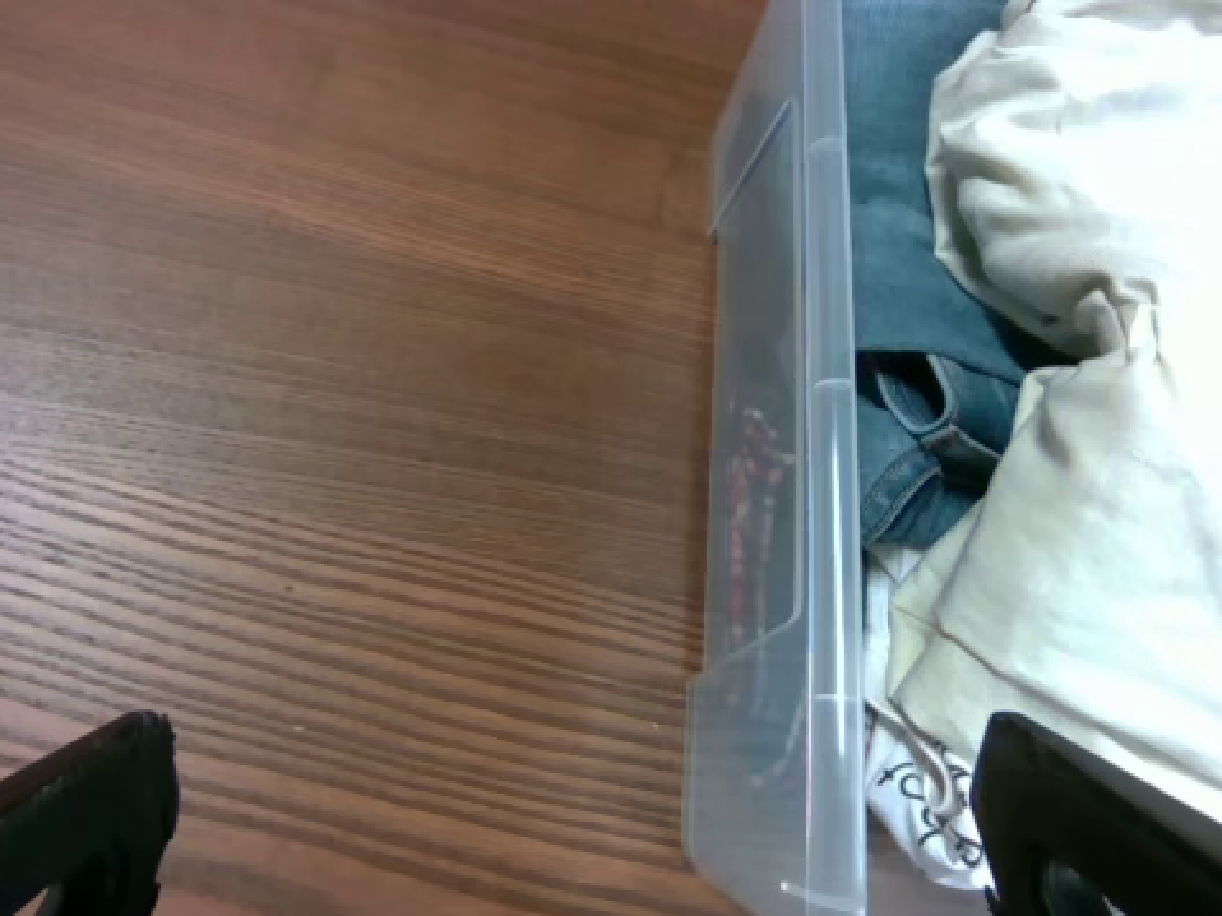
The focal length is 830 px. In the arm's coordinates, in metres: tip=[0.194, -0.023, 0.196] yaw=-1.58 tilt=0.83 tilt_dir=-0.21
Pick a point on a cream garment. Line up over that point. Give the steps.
Cream garment: at (1149, 600)
Where the gripper would land: (439, 760)
Gap right in the picture ≈ 0.174 m
Gap up in the picture ≈ 0.042 m
Picture right, in the arm's axes = (cos(yaw), sin(yaw)) = (cos(-1.58), sin(-1.58)) = (-0.009, -1.000)
Picture up, in the arm's axes = (-sin(yaw), cos(yaw)) = (1.000, -0.009)
Move = gap right × picture right + gap up × picture up = 0.174 × (-0.009, -1.000) + 0.042 × (1.000, -0.009) = (0.040, -0.174) m
Target = tip + move = (0.194, -0.023) + (0.040, -0.174) = (0.234, -0.197) m
Distance to move = √(0.040² + (-0.174)²) = 0.179 m
Lined up to begin with (within 0.02 m)? 0.179 ≥ 0.02, so no
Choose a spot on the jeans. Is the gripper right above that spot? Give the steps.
Jeans: at (945, 358)
Where the gripper would land: (439, 760)
Gap right in the picture ≈ 0.149 m
Gap up in the picture ≈ 0.126 m
Picture right, in the arm's axes = (cos(yaw), sin(yaw)) = (cos(-1.58), sin(-1.58)) = (-0.009, -1.000)
Picture up, in the arm's axes = (-sin(yaw), cos(yaw)) = (1.000, -0.009)
Move = gap right × picture right + gap up × picture up = 0.149 × (-0.009, -1.000) + 0.126 × (1.000, -0.009) = (0.125, -0.150) m
Target = tip + move = (0.194, -0.023) + (0.125, -0.150) = (0.319, -0.173) m
Distance to move = √(0.125² + (-0.150)²) = 0.195 m
Lined up (within 0.02 m)? 0.195 ≥ 0.02, so no
